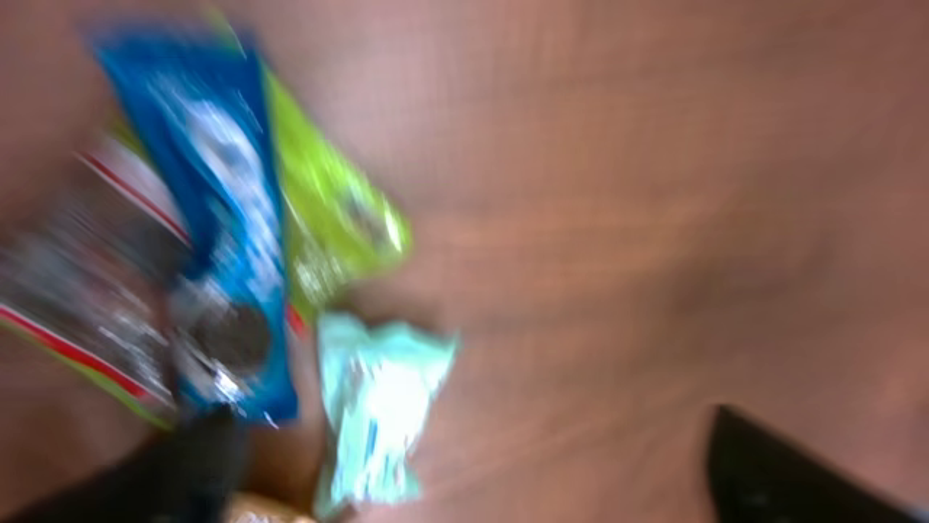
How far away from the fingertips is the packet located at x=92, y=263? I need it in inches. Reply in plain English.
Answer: The straight-line distance between the gripper tips and the packet located at x=92, y=263 is 8.5 in.
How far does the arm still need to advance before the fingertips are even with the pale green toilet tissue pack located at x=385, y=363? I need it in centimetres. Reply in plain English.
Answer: Ignoring sideways offset, the pale green toilet tissue pack located at x=385, y=363 is ahead of the fingertips along the approach axis by 15.2 cm.
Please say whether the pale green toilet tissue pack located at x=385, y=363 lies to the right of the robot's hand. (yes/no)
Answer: no
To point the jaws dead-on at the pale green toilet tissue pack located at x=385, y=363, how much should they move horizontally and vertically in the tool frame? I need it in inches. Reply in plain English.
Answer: The alignment correction needed for the pale green toilet tissue pack located at x=385, y=363 in the end effector's frame is 1.9 in to the left and 4.0 in down.
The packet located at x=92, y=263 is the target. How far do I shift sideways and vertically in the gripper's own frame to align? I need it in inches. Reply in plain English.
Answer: Aligning the claw with the packet located at x=92, y=263 in the gripper's own frame takes 6.9 in to the left and 1.0 in down.
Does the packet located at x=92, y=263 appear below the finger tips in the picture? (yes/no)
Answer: No.
